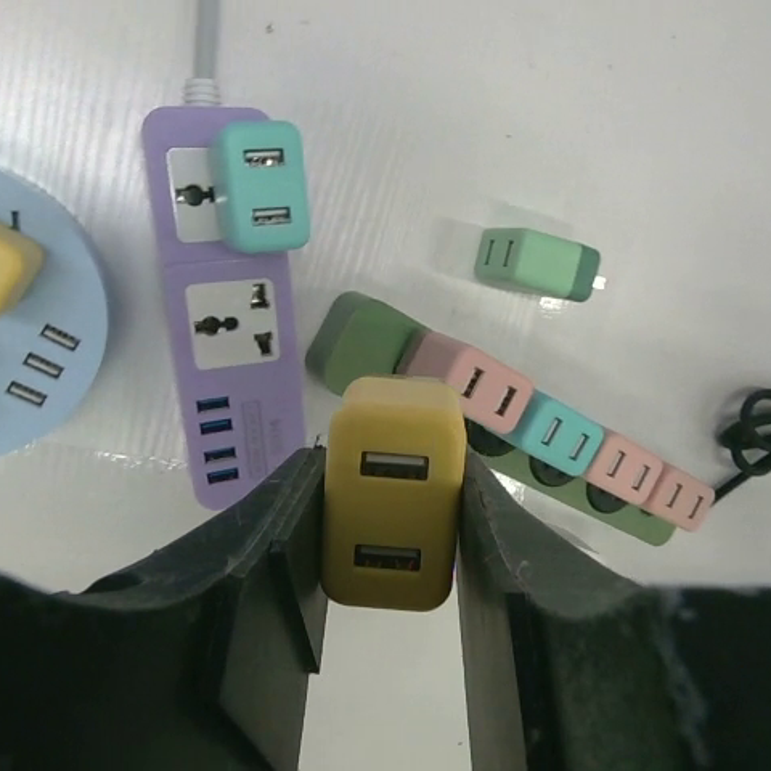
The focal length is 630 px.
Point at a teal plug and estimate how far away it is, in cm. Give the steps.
Position in the image: (257, 169)
Edge pixels: (252, 120), (266, 251)
Apparent span = √((266 - 252)² + (251 - 120)²) = 132 px
Physical span ≈ 4.0 cm
Depth = focal length · physical span / apparent span = 630 · 4.0 / 132 = 19.1 cm
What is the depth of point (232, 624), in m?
0.073
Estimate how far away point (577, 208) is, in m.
0.336
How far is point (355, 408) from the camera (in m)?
0.118
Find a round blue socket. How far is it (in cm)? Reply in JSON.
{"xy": [29, 362], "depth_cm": 22.8}
